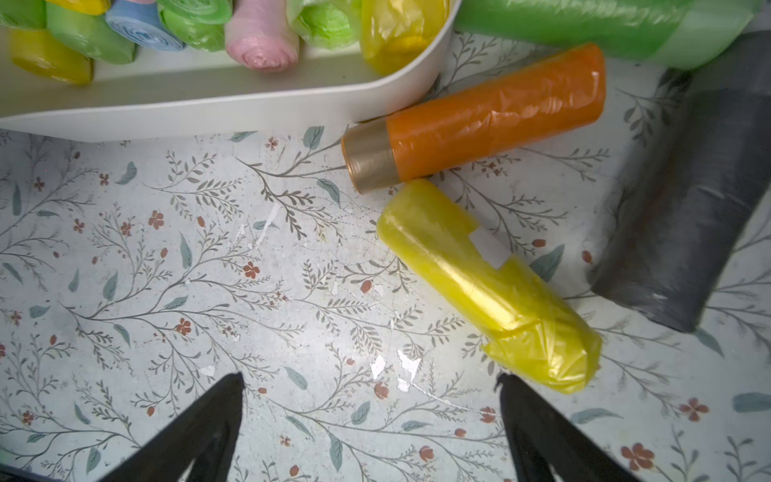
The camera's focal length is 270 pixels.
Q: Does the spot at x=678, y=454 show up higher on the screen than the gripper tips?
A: No.
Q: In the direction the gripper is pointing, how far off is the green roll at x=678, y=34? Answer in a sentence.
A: The remaining forward travel before the fingers are even with the green roll at x=678, y=34 is 0.111 m.
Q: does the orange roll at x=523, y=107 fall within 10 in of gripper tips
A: yes
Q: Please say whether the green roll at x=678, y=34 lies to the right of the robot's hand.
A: yes
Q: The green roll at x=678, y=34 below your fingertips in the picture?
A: No.
